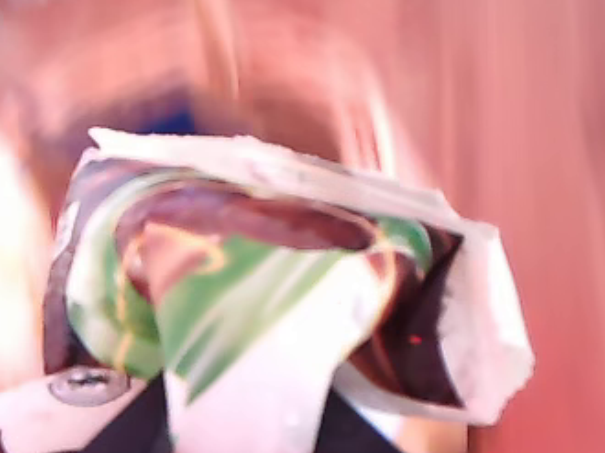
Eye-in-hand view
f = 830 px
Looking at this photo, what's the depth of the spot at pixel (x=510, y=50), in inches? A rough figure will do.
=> about 17 in
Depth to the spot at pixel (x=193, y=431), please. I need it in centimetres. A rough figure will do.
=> about 10 cm
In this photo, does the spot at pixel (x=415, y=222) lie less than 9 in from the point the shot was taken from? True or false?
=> true
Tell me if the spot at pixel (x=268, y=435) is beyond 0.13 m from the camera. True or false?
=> false
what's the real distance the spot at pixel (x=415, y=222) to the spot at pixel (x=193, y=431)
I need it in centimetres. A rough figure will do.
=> about 5 cm
